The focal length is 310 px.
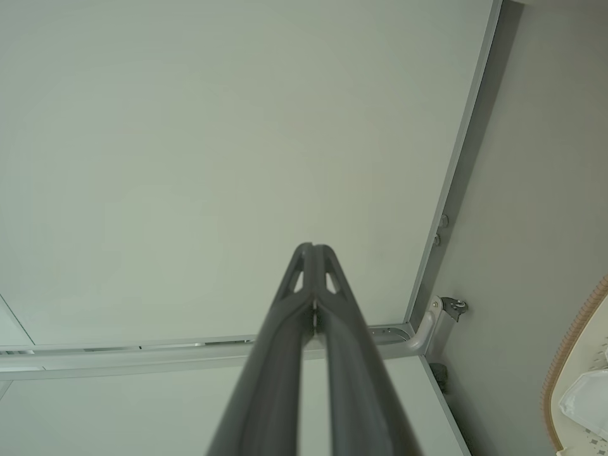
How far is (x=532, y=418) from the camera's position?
0.589 meters

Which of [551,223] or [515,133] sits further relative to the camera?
[515,133]

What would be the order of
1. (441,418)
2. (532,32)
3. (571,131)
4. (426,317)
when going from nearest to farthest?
(571,131) < (532,32) < (441,418) < (426,317)

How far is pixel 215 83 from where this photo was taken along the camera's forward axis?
2.006 feet

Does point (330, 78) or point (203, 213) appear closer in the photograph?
point (330, 78)

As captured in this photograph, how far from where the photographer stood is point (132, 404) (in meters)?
0.749

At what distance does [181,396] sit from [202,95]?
28.69 inches

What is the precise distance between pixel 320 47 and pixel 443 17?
23.5cm

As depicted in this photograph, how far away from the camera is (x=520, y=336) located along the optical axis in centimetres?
63.6

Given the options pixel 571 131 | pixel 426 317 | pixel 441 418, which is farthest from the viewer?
pixel 426 317

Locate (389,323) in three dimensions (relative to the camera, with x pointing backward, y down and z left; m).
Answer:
(-1.052, 0.328, -0.294)

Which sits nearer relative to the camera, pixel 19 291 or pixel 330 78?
pixel 330 78

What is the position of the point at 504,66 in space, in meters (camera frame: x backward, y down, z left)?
(-0.691, -0.354, -0.440)

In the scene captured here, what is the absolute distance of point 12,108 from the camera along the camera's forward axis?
0.566 metres

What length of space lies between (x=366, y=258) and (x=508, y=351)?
403 millimetres

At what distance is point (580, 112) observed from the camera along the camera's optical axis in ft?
1.681

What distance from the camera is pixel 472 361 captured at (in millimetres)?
801

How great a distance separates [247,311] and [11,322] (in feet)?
2.117

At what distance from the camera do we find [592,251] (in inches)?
19.15

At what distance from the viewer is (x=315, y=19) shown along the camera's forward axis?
57.9cm

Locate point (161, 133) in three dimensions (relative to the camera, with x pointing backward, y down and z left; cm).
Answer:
(-63.7, -18.9, 28.6)

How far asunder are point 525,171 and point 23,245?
1124 mm

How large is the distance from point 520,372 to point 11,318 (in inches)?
50.12
